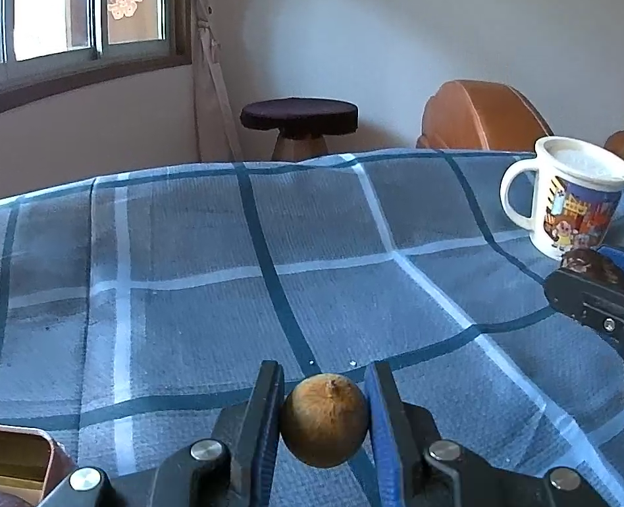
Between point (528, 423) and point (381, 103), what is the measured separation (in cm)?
239.3

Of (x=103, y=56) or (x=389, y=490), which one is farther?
(x=103, y=56)

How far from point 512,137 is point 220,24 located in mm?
1985

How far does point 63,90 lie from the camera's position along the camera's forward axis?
1209 millimetres

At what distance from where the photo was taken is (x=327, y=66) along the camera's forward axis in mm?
2279

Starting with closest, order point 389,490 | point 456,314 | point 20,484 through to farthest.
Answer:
point 389,490 < point 20,484 < point 456,314

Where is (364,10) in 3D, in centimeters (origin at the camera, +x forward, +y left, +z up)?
(205.6, -30.2, 143.0)

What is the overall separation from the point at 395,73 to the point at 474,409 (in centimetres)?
236.9

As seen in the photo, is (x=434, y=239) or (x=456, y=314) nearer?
(x=456, y=314)

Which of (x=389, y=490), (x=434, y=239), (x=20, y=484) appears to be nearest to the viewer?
(x=389, y=490)

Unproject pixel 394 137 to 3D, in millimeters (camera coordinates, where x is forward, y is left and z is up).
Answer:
(2411, -509, 719)

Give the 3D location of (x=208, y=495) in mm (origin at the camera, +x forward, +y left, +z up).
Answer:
(67, 20, -47)

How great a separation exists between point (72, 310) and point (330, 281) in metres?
0.185

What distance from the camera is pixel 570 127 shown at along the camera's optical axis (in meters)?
2.089

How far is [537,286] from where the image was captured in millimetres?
289

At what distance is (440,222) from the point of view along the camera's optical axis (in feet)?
1.144

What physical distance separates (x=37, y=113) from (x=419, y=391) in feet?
4.816

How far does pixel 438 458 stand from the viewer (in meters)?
0.072

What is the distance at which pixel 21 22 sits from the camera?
99.1 centimetres

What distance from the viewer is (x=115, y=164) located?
1614mm

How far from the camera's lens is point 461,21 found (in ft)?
6.434

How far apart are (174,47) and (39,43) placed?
3.121ft

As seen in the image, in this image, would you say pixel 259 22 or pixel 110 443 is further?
pixel 259 22
